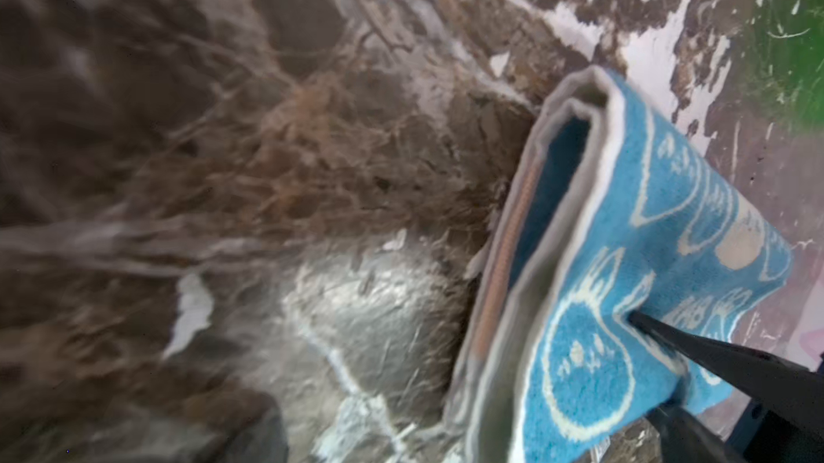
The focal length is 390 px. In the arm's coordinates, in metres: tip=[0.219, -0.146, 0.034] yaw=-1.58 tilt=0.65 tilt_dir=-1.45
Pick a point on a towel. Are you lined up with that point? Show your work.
Towel: pixel (624, 231)
Going straight down, the gripper lands at: (404, 358)
Gap right in the image ≈ 0.076 m
Gap up in the image ≈ 0.025 m
Image right, in the arm's axes = (cos(yaw), sin(yaw)) = (cos(-1.58), sin(-1.58)) = (-0.009, -1.000)
Image up, in the arm's axes = (-sin(yaw), cos(yaw)) = (1.000, -0.009)
Move = gap right × image right + gap up × image up = 0.076 × (-0.009, -1.000) + 0.025 × (1.000, -0.009) = (0.024, -0.076) m
New position = tip + move = (0.219, -0.146) + (0.024, -0.076) = (0.243, -0.222) m
Length of the move = √(0.024² + (-0.076)²) = 0.080 m
Lined up (within 0.02 m)? 0.080 ≥ 0.02, so no
